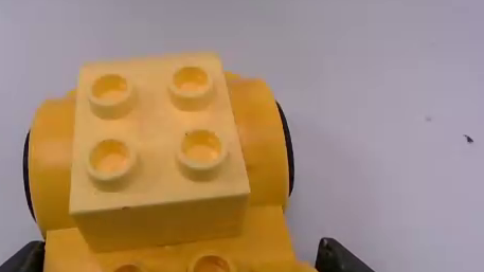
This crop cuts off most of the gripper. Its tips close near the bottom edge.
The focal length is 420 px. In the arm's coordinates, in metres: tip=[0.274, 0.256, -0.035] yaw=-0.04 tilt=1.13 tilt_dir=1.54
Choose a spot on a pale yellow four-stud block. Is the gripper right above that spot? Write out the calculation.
Pale yellow four-stud block: pixel (158, 131)
Where the gripper would land: (185, 265)
Offset right in the image ~ -0.004 m
Offset up in the image ~ 0.014 m
Image right, in the arm's axes = (cos(yaw), sin(yaw)) = (cos(-0.04), sin(-0.04)) = (0.999, -0.040)
Image up, in the arm's axes = (-sin(yaw), cos(yaw)) = (0.040, 0.999)
Move = offset right * image right + offset up * image up = -0.004 * (0.999, -0.040) + 0.014 * (0.040, 0.999) = (-0.003, 0.014) m
Target = tip + move = (0.274, 0.256) + (-0.003, 0.014) = (0.271, 0.270) m
Length of the move = sqrt((-0.003)**2 + 0.014**2) = 0.014 m
Lined up (within 0.02 m)? 0.014 < 0.02, so yes
